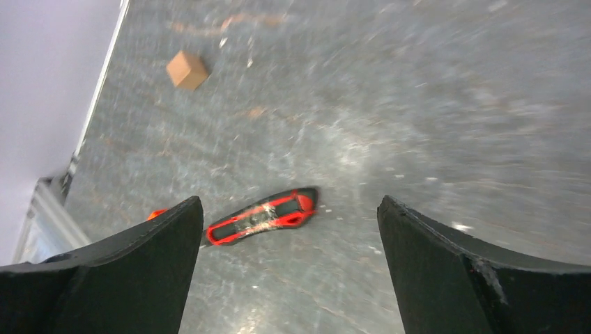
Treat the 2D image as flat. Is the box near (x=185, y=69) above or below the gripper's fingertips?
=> Above
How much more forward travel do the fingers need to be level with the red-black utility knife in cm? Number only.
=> 7.8
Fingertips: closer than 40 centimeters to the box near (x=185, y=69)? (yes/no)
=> Yes
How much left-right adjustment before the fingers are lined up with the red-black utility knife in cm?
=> 1.1 left
